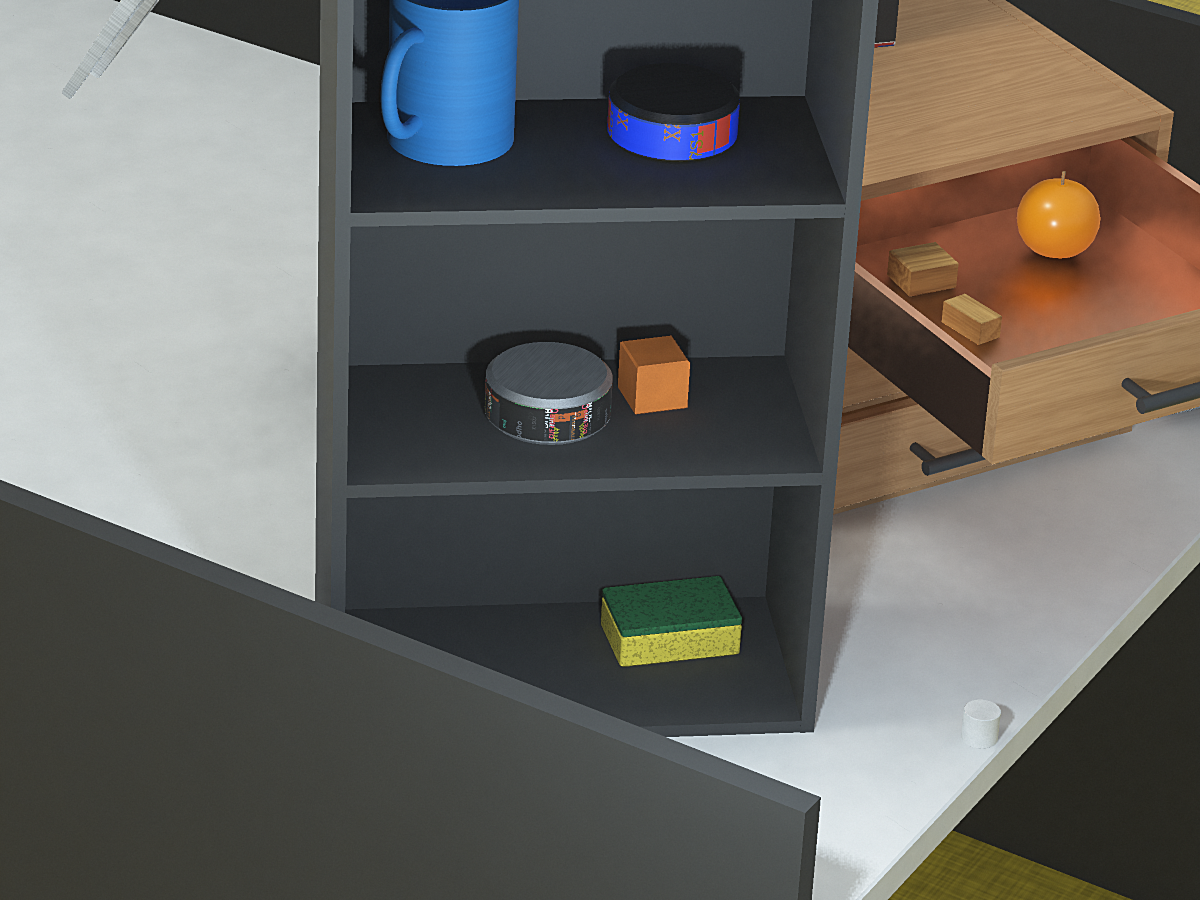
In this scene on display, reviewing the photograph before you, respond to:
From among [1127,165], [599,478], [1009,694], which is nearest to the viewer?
[599,478]

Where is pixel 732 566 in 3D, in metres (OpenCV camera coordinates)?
(0.095, 0.083, 2.854)

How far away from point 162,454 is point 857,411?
53.7 cm

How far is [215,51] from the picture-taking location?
362.4cm

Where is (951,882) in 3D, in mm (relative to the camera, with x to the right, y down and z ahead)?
(329, 405, 3731)

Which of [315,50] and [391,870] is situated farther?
[315,50]

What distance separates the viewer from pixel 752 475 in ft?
8.628

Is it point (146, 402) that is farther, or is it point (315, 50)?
point (315, 50)

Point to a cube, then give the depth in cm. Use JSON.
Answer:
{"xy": [653, 374], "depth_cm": 267.6}

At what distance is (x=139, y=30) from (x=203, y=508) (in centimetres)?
82.9

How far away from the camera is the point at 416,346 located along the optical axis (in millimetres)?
2728

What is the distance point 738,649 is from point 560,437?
249 millimetres

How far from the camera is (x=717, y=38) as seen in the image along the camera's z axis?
263.4cm

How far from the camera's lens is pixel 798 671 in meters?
2.744

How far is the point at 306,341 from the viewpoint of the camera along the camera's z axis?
317.7 cm

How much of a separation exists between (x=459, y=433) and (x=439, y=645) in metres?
0.205

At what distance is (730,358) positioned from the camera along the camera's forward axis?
108.68 inches

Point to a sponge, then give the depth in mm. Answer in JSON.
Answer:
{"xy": [671, 621], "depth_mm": 2780}

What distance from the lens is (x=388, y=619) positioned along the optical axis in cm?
282.4
